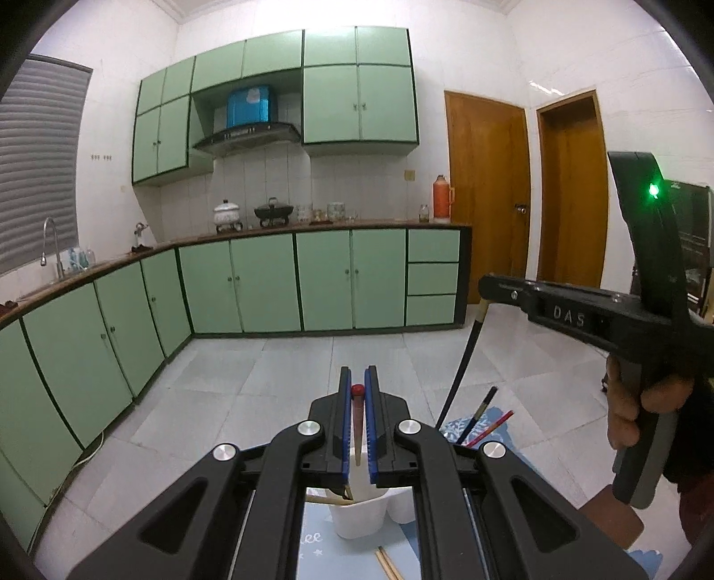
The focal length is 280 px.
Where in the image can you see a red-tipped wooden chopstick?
(357,422)

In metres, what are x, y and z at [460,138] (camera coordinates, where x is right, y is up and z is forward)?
(0.914, 1.454, 1.972)

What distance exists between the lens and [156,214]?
200.2 cm

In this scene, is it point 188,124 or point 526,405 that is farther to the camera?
point 188,124

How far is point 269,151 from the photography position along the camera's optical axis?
197.7 cm

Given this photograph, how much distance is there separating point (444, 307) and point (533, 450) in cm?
121.9

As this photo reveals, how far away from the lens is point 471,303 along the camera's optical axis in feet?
8.253

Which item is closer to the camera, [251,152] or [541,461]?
[541,461]

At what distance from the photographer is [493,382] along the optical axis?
1360 mm

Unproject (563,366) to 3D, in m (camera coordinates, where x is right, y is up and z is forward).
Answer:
(1.353, -0.414, 1.386)

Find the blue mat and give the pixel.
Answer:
[313,540]

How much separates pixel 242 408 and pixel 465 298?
162.8 cm

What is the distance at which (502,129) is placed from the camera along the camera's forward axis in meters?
1.924

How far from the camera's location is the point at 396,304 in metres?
1.901

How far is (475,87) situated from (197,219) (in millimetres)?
2879

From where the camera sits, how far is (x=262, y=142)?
1810mm

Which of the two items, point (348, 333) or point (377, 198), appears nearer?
point (348, 333)

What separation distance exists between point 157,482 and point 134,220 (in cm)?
206.5

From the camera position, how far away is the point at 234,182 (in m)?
2.047
